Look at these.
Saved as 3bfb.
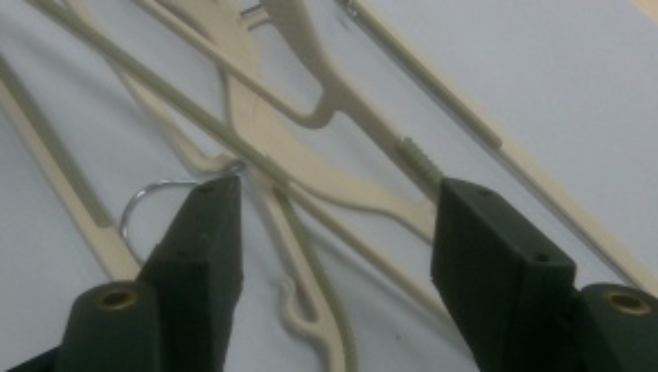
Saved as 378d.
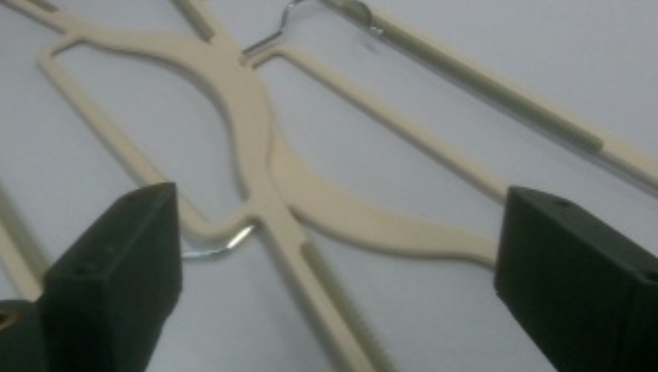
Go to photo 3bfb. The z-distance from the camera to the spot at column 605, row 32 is 37.2 centimeters.
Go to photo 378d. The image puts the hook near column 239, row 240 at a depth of 18.0 centimeters.
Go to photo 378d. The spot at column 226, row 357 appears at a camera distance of 15.4 centimeters.
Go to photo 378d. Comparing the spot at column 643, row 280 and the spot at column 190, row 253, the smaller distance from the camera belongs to the spot at column 643, row 280.
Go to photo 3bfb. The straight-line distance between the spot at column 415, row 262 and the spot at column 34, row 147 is 19.0 centimeters.
